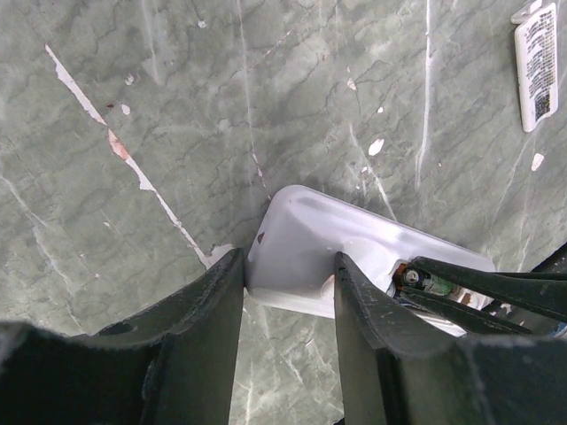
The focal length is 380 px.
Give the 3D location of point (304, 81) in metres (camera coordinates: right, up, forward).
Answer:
(0.008, 0.048, 0.141)

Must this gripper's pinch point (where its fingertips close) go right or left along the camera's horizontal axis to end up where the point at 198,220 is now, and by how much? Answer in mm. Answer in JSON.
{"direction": "left", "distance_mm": 35}

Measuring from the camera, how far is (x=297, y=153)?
0.149m

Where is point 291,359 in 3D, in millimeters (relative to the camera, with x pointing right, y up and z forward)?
(4, -71, 184)

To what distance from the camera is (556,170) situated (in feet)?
0.680

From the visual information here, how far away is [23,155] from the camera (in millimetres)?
119

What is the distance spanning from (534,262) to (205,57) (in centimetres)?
22.6

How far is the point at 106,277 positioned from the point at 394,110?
0.129m

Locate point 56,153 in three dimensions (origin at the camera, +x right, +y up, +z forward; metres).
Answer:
(-0.070, 0.018, 0.122)

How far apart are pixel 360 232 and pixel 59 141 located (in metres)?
0.106

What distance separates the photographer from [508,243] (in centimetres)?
21.4

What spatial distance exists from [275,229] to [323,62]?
0.211ft

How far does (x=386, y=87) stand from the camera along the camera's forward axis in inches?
6.02

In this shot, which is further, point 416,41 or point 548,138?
point 548,138

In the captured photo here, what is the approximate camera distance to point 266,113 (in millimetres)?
140

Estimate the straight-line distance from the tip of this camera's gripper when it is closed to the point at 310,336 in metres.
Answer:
0.055

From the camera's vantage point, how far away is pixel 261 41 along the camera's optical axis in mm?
131

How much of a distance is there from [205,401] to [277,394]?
0.112m

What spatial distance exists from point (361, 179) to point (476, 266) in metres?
0.071

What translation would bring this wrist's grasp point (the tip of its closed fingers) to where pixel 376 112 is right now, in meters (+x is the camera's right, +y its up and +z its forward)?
(0.035, 0.059, 0.006)

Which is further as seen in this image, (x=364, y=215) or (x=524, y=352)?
(x=364, y=215)

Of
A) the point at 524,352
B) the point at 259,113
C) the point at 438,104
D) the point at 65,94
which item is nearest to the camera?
the point at 524,352

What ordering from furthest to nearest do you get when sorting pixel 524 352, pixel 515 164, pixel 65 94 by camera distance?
pixel 515 164, pixel 65 94, pixel 524 352

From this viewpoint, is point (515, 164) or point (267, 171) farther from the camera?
point (515, 164)

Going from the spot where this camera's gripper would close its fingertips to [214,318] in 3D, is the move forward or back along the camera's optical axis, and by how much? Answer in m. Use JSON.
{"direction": "back", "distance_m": 0.054}

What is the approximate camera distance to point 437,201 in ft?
0.602

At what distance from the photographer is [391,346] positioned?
0.194 ft
